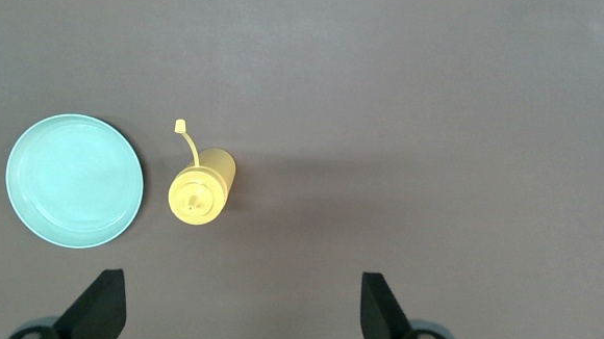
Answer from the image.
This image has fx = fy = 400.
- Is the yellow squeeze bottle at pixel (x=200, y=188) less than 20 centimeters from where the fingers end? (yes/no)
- No
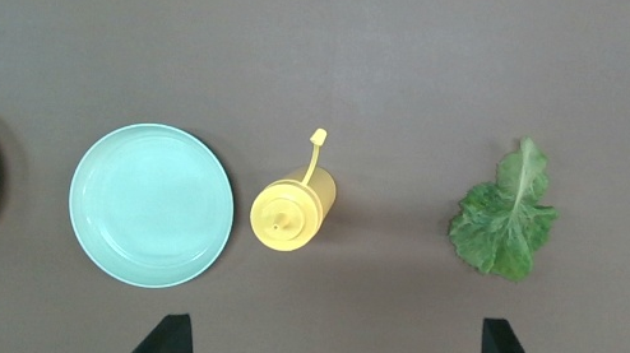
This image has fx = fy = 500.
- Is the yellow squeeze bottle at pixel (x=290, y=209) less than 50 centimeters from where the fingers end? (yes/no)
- Yes
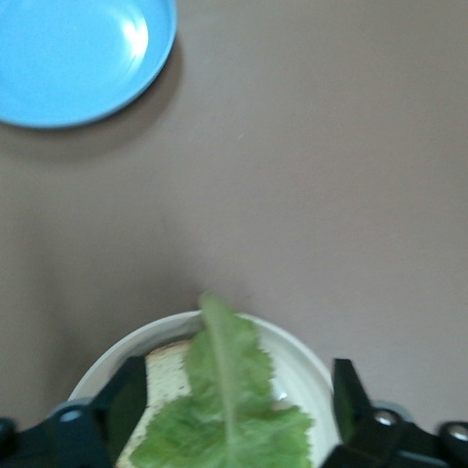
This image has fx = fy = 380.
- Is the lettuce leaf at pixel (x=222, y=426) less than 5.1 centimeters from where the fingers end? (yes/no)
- No
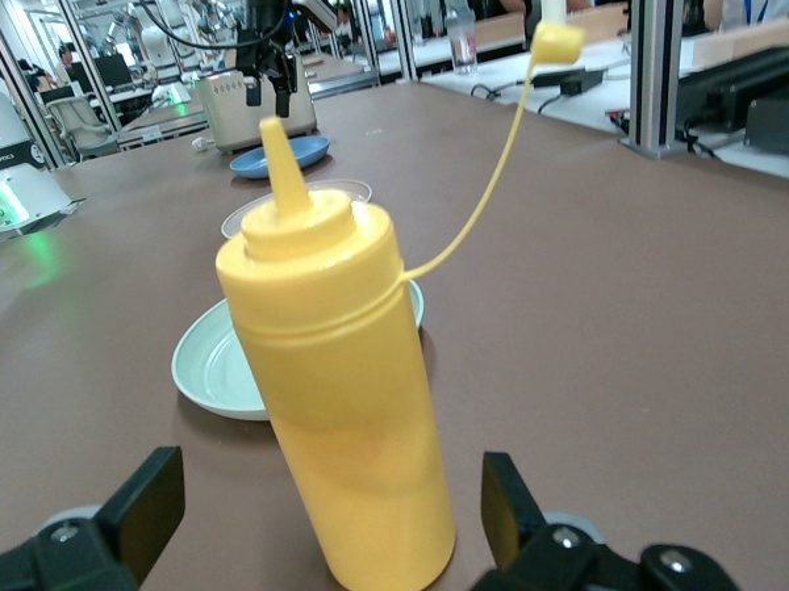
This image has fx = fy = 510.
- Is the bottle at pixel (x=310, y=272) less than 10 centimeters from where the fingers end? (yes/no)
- Yes
